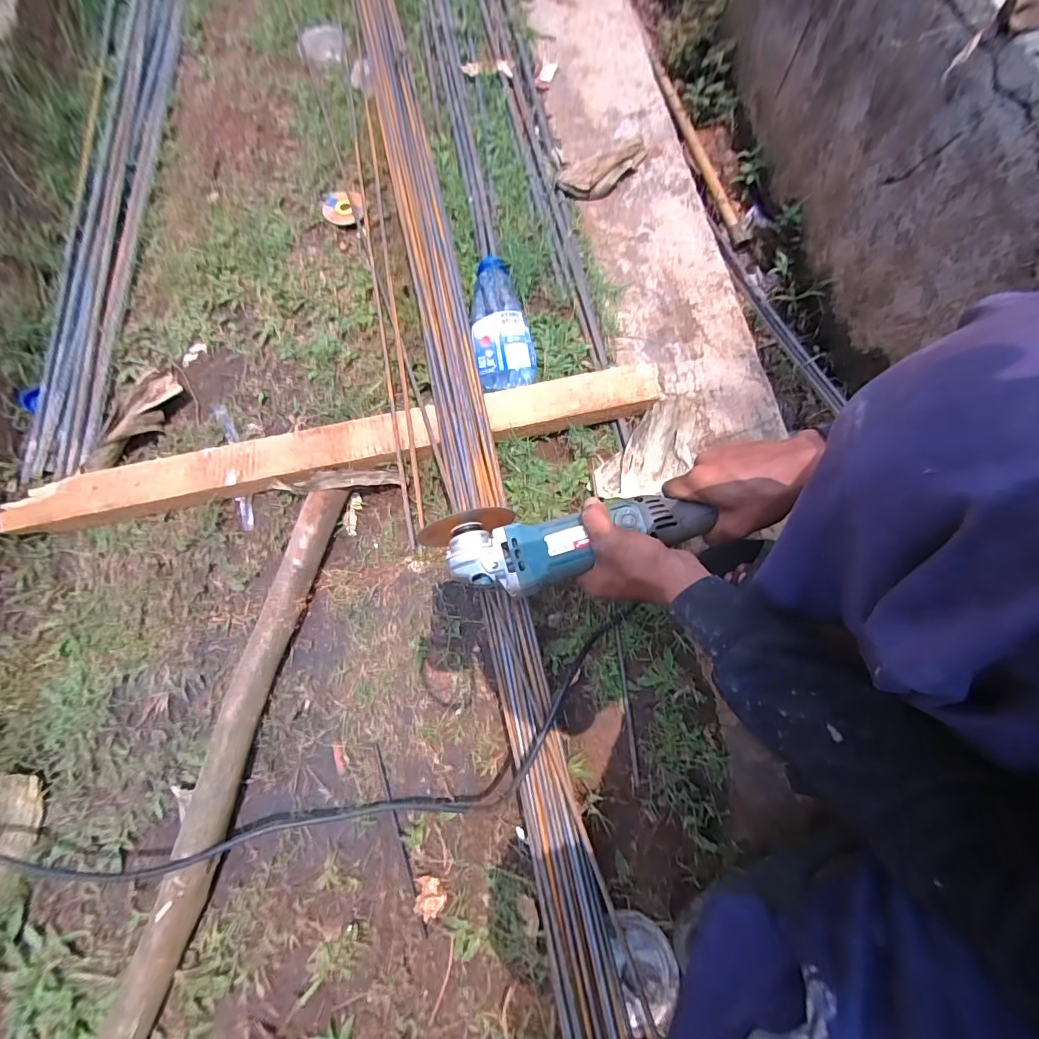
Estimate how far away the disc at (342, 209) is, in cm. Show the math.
Opposite edges: (320, 209), (363, 209)
Physical size ≈ 6.5 cm
Size in the image = 363 - 320 = 43 px
Focal length ≈ 460 px
Distance from the camera = focal length × physical size / size in the image = 460 × 6.5 / 43 = 69.5 cm
